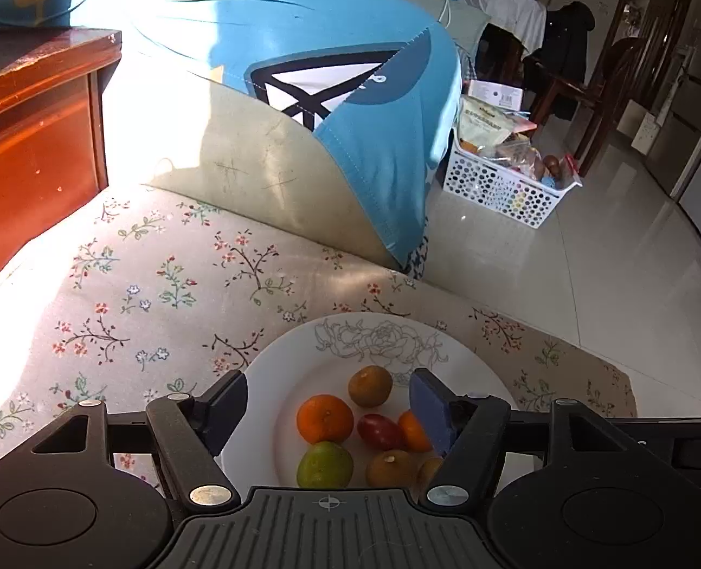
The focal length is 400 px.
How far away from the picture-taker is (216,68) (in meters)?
0.27

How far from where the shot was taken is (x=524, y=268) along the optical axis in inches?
40.86

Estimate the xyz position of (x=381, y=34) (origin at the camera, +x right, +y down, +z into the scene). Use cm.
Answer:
(2.3, -16.8, 23.6)

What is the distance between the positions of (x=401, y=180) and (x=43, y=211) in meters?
0.31

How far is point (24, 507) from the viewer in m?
0.04

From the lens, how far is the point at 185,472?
0.217 ft

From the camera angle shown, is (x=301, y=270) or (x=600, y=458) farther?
(x=301, y=270)

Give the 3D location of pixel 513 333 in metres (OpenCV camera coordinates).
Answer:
(0.144, 0.043, 0.336)

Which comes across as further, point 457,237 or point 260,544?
point 457,237

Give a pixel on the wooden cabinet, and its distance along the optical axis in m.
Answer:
(5, 134), 0.205 m

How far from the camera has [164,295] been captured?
0.926ft

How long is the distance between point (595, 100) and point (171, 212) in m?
2.02

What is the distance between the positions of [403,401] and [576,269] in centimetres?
107.9

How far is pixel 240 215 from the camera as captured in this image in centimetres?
35.5

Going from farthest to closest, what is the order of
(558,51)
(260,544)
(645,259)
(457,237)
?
(558,51) > (645,259) > (457,237) > (260,544)

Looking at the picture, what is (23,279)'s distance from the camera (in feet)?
0.82

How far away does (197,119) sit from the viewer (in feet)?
1.01

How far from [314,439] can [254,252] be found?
170mm
